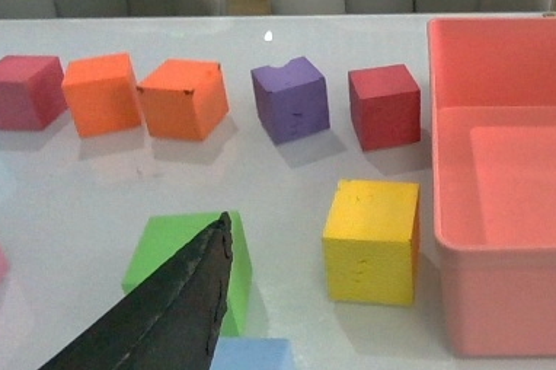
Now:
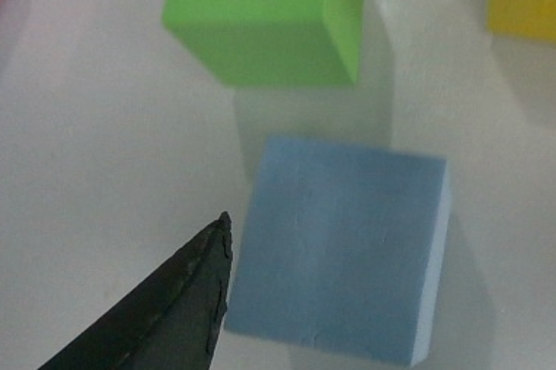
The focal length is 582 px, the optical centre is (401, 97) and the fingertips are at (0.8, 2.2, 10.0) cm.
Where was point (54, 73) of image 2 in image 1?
[11, 351]
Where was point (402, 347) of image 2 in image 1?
out of view
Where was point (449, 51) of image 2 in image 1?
[305, 314]
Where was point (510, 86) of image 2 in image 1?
[344, 332]
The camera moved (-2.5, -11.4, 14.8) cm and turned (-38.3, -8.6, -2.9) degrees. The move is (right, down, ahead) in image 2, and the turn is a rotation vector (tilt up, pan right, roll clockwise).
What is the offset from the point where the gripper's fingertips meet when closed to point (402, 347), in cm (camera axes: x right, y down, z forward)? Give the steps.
Same point in image 1: out of view, so can't triangulate
Depth by eye ≈ 16.1 cm
Right of the camera = (x − centre x) × depth / focal length = (402 − 401) × 16.1 / 582 = 0.0 cm
Down from the camera = (y − centre y) × depth / focal length = (347 − 97) × 16.1 / 582 = 6.9 cm
Offset = (right, down, depth) − fingertips = (0.0, 6.9, 16.1) − (0.8, 2.2, 10.0) = (-0.8, 4.7, 6.1) cm
Between the fingers? no
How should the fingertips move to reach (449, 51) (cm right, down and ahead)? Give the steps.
Same point in image 1: (305, 314)
Lens distortion: small
Corrected for the turn = (305, 314) rotated by (38.3, 8.6, 2.9) degrees = (397, -94)
Shift in y = -94 − 51 = -145 px
Pixels from centre = -94 − 97 = -191 px
Depth = (focal length × move down − pixels from centre × move ahead) / shift = (582 × (-11.4) − (-191) × 14.8) / (-145) = (-6634.8 − (-2826.8)) / (-145) = -3808 / (-145) = 26.3 cm
Right of the camera = (x − centre x) × depth / focal length = (449 − 401) × 26.3 / 582 = 2.2 cm
Down from the camera = (y − centre y) × depth / focal length = (51 − 97) × 26.3 / 582 = -2.1 cm
Offset = (right, down, depth) − fingertips = (2.2, -2.1, 26.3) − (0.8, 2.2, 10.0) = (1.4, -4.3, 16.3) cm
Between the fingers? no
